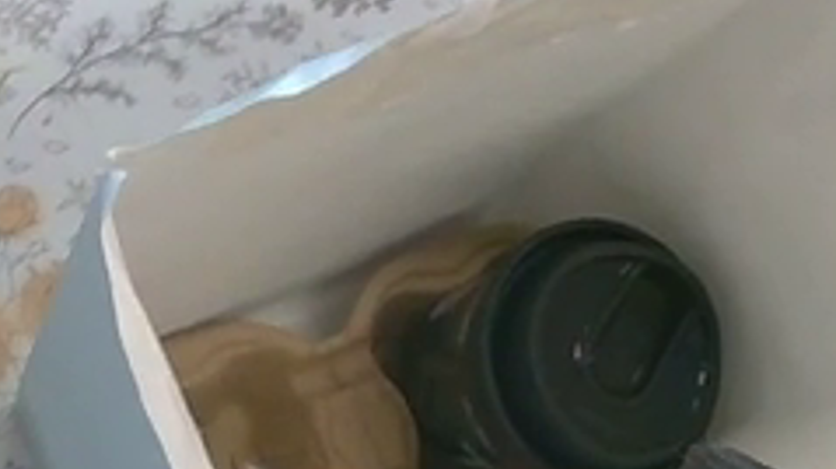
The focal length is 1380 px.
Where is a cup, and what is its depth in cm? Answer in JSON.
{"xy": [561, 376], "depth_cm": 41.1}
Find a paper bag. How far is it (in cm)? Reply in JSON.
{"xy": [830, 96], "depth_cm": 36.0}
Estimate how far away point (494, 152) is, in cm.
42.8
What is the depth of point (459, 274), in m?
0.50
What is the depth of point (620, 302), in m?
0.42
